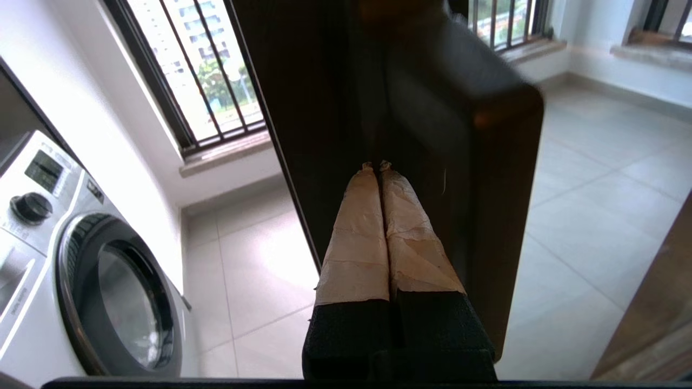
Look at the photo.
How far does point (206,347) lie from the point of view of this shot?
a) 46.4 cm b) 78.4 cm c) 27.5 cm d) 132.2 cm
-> d
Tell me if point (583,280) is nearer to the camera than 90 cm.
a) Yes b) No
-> b
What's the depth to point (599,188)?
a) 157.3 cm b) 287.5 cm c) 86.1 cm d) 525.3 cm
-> a
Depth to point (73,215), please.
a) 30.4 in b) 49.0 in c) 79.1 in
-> a
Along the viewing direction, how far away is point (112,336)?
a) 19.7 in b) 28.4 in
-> b
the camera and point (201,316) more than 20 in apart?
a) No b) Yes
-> b
